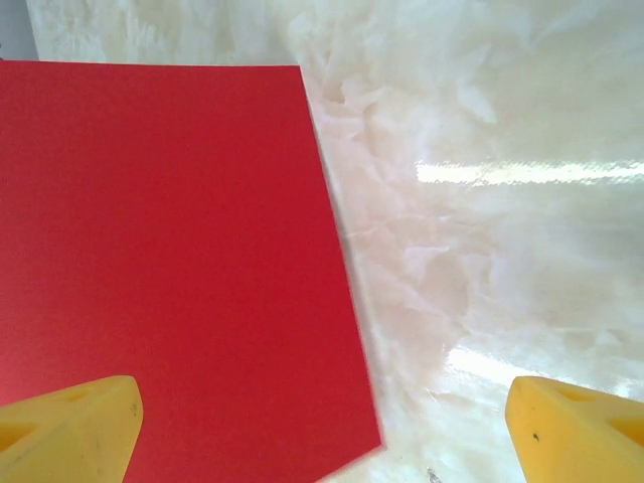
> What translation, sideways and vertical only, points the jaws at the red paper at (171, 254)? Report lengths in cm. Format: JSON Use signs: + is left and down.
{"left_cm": 5.9, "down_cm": -0.2}
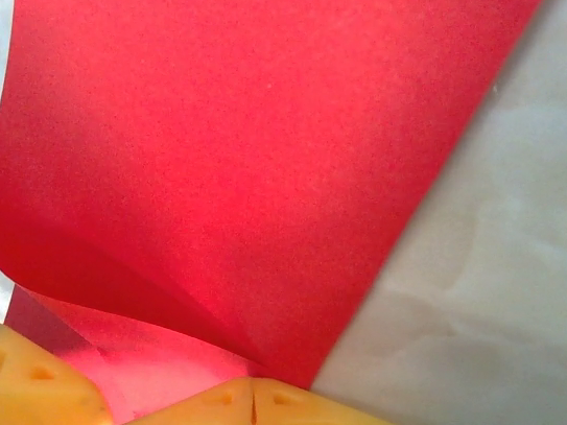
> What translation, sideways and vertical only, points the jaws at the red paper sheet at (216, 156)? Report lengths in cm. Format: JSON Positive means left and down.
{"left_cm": 0.7, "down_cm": -5.4}
